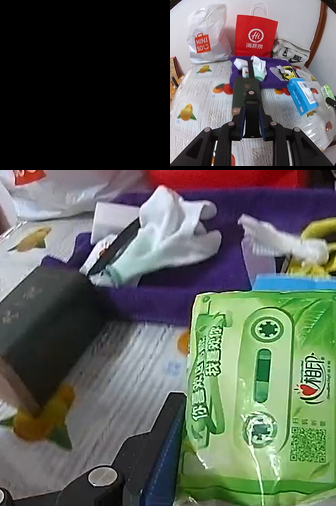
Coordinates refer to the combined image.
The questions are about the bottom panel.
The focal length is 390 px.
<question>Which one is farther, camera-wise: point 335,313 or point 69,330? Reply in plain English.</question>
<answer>In this photo, of point 335,313 and point 69,330, the more distant one is point 69,330.</answer>
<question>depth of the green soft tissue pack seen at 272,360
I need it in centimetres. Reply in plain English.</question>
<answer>The camera sees the green soft tissue pack seen at 272,360 at a depth of 10.9 cm.</answer>
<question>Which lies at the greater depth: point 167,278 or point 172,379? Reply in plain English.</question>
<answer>Between point 167,278 and point 172,379, the greater distance from the camera belongs to point 167,278.</answer>
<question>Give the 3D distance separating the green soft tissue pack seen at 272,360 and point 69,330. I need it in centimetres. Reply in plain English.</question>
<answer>In the real scene, the green soft tissue pack seen at 272,360 and point 69,330 are separated by 25.3 cm, point to point.</answer>
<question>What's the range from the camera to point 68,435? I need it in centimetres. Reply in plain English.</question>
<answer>In this image, the depth of point 68,435 is roughly 29.4 cm.</answer>
